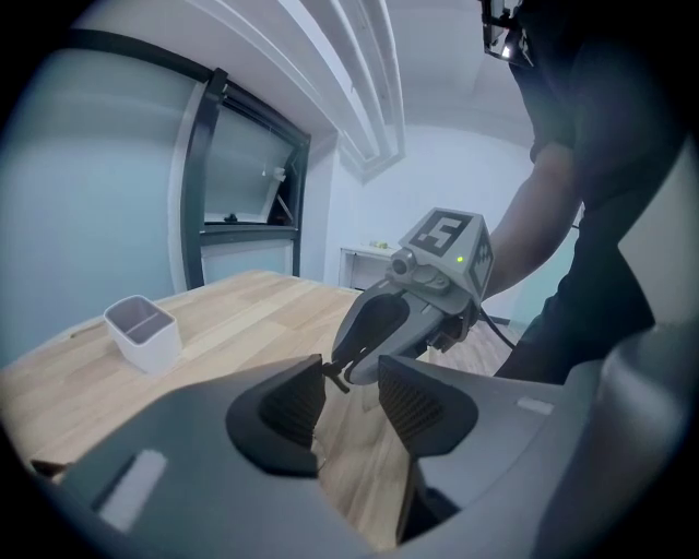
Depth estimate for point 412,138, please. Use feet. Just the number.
6.0
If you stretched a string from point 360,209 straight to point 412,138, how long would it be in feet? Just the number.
4.2
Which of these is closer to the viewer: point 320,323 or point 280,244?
point 320,323
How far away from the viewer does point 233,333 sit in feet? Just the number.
1.0
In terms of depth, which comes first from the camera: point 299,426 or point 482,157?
point 299,426
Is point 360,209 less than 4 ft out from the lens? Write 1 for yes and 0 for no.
0
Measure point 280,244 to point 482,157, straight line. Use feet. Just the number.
9.1
